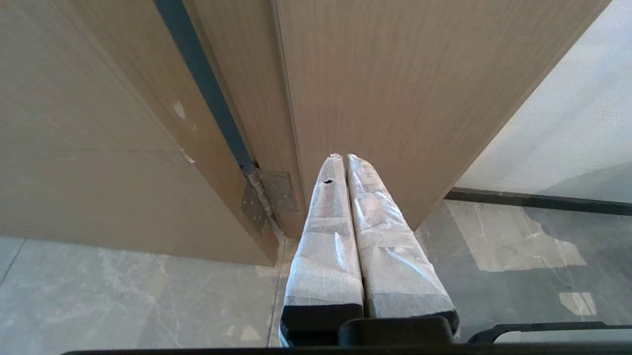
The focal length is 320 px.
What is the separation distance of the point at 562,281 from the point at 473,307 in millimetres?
202

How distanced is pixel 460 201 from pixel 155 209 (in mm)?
651

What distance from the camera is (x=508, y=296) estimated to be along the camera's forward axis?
2.190ft

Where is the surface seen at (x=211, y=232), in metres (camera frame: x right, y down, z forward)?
(-0.158, 0.075, 0.480)

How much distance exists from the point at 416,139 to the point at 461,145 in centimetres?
4.4

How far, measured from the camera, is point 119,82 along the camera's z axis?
0.627ft

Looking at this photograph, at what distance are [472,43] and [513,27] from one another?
0.075ft

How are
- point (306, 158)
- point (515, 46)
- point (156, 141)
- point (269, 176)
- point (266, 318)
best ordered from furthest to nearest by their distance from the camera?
point (266, 318)
point (269, 176)
point (306, 158)
point (156, 141)
point (515, 46)

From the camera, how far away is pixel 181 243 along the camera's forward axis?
0.570 meters

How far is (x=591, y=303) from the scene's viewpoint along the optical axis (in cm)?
65.5

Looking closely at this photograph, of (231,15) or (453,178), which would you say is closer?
(231,15)

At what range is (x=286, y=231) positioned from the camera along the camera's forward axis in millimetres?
680

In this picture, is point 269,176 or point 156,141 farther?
point 269,176

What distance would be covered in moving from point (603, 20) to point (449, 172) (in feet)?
0.766

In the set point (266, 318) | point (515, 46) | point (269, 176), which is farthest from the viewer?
point (266, 318)

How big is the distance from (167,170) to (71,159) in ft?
0.307

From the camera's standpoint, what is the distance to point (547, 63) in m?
0.209

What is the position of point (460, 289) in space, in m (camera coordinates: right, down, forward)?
(0.305, 0.226, 0.678)

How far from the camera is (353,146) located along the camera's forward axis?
1.068 ft

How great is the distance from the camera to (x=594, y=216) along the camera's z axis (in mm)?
730

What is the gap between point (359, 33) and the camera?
205mm

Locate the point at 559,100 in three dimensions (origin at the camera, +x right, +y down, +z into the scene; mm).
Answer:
(346, -117, 454)
